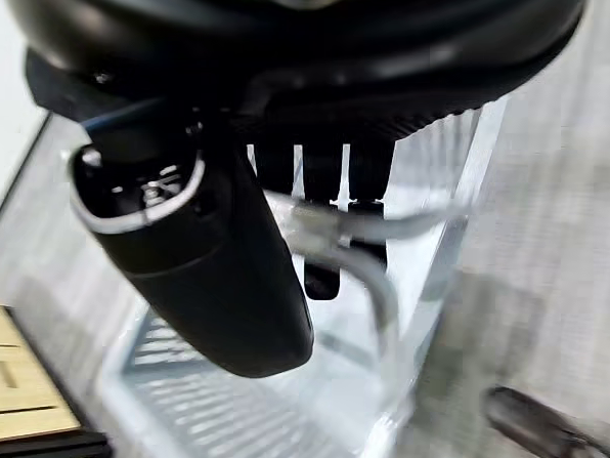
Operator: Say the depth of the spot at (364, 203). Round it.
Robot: roughly 5 in
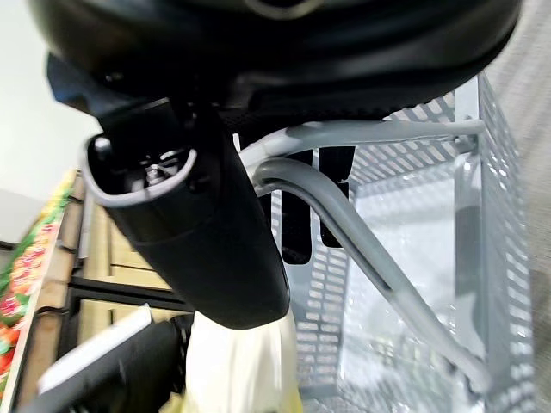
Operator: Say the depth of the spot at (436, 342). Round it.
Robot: roughly 5 in
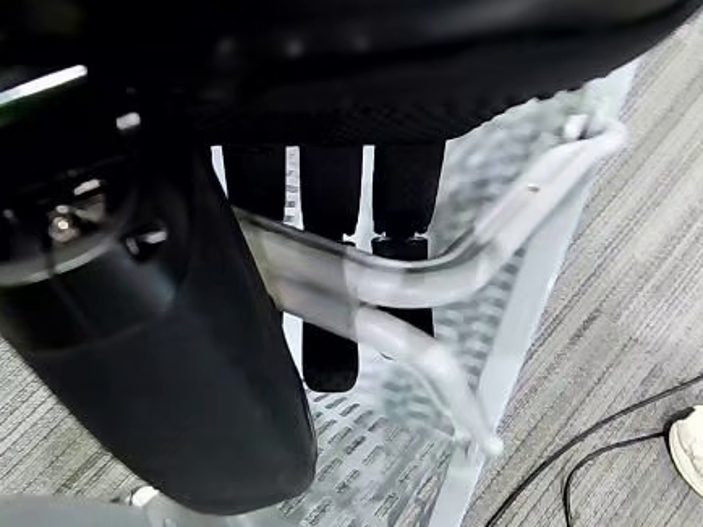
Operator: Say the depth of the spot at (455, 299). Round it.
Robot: roughly 4 in
